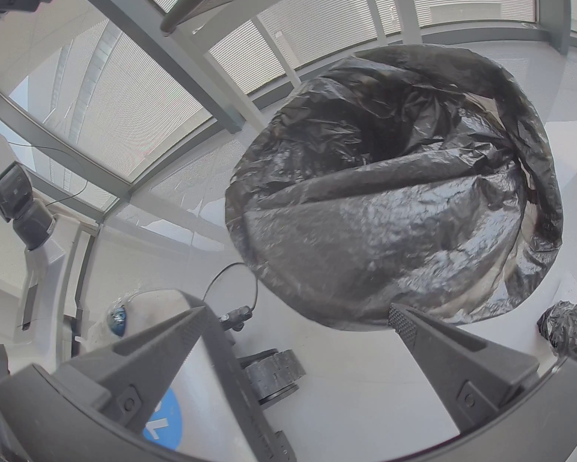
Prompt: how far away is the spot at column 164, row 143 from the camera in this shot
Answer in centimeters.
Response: 100.5

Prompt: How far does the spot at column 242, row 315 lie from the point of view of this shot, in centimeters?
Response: 32.6

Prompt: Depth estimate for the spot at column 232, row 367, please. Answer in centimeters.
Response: 20.7

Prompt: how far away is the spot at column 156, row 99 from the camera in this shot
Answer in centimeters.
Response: 71.5

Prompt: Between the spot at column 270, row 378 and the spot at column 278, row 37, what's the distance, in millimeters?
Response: 949

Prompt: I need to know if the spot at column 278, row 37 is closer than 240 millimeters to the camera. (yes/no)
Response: No.

